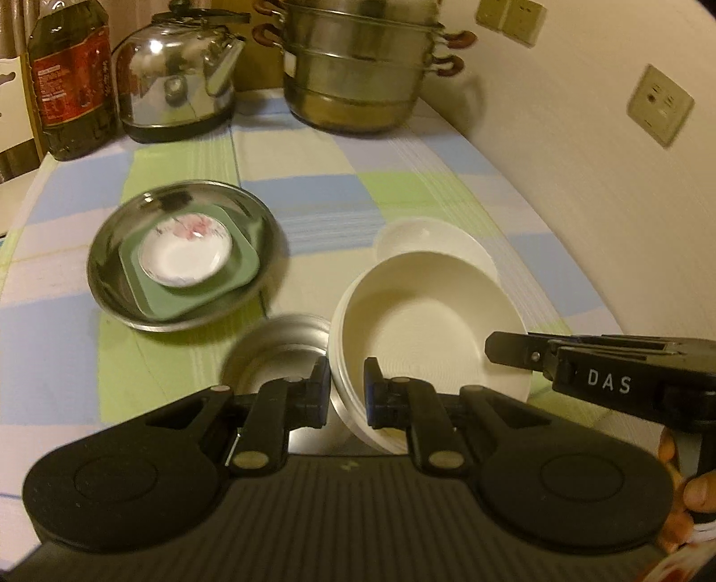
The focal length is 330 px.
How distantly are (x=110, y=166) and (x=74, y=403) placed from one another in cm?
38.8

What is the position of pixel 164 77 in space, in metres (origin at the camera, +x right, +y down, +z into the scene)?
(-0.294, -0.328, 0.395)

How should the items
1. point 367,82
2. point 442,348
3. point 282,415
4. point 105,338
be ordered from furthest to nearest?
point 367,82 → point 105,338 → point 442,348 → point 282,415

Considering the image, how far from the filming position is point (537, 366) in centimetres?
15.6

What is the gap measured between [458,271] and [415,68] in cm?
44.4

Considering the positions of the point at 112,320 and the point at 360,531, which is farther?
the point at 112,320

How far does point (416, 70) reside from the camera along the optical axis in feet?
1.548

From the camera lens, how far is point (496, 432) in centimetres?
6.6

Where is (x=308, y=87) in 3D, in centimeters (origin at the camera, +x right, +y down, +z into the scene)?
(-6.8, -32.8, 48.6)

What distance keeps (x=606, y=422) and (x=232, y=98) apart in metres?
0.792

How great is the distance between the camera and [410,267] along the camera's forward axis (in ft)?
0.643

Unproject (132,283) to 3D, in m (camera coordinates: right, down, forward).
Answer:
(-0.226, -0.001, 0.294)

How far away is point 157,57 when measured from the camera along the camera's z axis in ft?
1.203

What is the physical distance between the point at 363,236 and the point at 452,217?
145 millimetres

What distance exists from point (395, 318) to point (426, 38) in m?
0.483

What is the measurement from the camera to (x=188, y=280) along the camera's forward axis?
314 mm

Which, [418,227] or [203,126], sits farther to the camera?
[203,126]

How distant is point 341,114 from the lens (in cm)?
50.9

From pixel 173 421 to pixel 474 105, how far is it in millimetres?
735

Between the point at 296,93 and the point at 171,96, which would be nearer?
the point at 171,96

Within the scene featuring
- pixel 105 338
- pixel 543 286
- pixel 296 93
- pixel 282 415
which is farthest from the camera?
pixel 296 93

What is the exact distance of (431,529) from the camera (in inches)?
1.63

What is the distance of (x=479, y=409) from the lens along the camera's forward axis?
80mm
